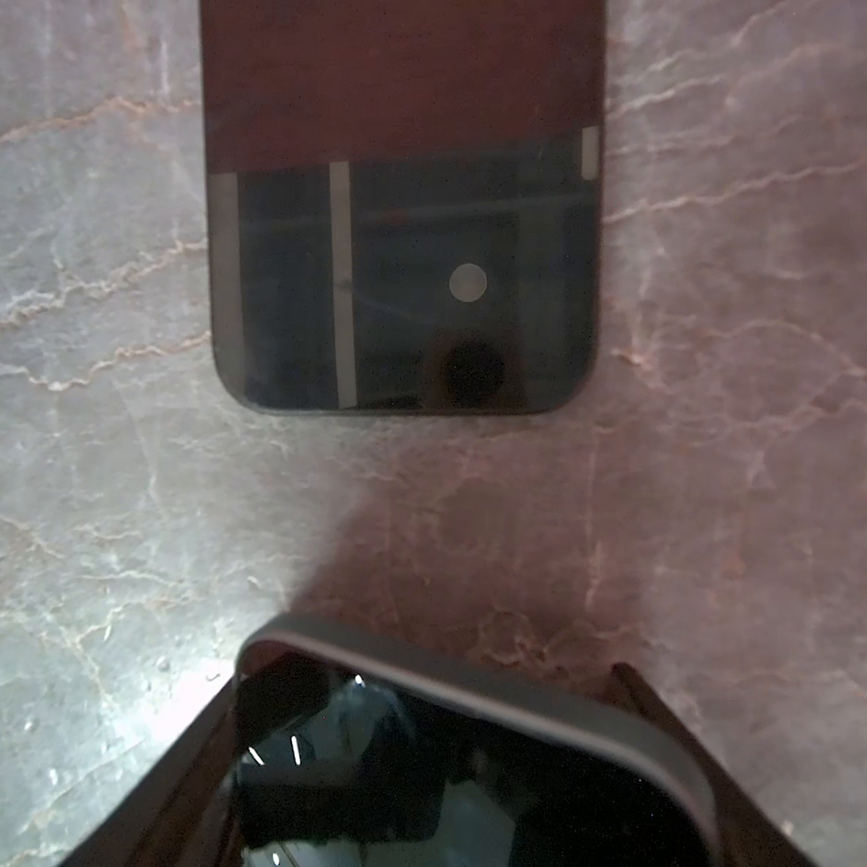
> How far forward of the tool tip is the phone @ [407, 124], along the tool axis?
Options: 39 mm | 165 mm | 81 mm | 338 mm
39 mm
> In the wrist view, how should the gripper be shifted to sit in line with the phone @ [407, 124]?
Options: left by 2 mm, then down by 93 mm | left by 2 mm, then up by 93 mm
left by 2 mm, then up by 93 mm
